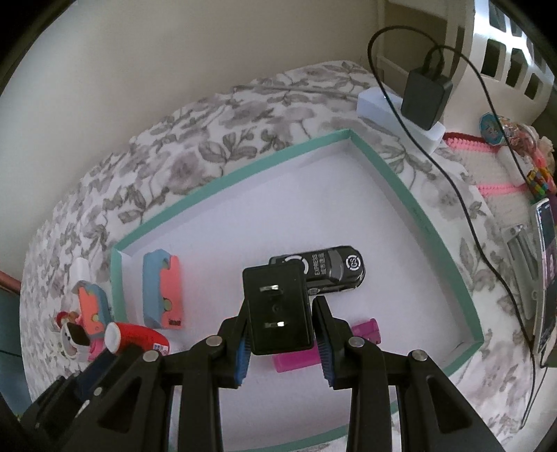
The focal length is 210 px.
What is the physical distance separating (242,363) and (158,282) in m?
0.12

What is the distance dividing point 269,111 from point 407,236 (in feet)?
0.79

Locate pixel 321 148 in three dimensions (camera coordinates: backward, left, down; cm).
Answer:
(-19.5, -3.8, -9.6)

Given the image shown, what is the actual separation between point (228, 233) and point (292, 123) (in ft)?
0.53

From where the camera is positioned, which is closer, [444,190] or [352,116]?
[444,190]

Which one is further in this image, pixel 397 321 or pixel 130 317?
pixel 130 317

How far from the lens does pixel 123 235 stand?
0.23 meters

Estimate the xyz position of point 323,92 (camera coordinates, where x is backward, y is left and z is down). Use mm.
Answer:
(-261, -63, -232)

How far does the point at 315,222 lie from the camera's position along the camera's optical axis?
0.18 metres

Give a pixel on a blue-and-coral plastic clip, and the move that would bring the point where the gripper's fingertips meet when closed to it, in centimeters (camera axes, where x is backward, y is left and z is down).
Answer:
[163, 292], offset (-2.4, 9.9, 0.2)

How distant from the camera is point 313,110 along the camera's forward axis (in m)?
0.24

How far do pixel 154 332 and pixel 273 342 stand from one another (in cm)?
11.9

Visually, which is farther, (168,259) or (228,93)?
(228,93)

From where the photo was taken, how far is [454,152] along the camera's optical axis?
19.1cm

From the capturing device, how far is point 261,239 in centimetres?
18.7

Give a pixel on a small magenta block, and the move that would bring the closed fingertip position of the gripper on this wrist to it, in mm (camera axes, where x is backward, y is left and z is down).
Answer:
(296,358), offset (-9, -9, 45)

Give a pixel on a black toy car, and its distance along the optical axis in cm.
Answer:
[331, 273], 14.1 cm

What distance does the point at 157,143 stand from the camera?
290 millimetres

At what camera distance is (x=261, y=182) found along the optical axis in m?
0.21

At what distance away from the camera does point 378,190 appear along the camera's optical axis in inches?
7.27
